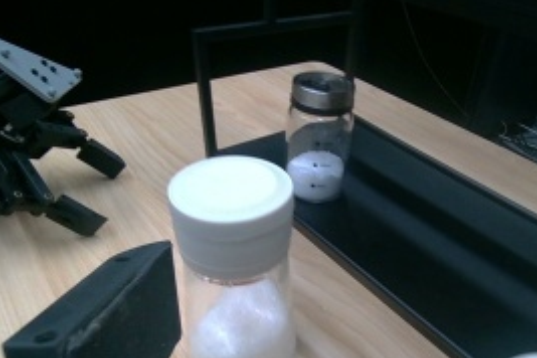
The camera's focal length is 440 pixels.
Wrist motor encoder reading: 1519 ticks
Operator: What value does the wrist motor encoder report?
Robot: 1519 ticks
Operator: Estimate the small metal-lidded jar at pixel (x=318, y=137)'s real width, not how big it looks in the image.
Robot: It's about 5.3 centimetres across.
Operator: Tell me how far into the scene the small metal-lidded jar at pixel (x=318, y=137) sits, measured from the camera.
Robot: It's 34.6 centimetres away.
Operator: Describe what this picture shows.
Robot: Two clear containers with white contents, one on a wooden table and one on a black tray, with black robotic gripper parts at the left.
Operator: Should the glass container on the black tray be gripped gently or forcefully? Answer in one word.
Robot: Gently
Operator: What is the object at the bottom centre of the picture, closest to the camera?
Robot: A clear jar with a white lid
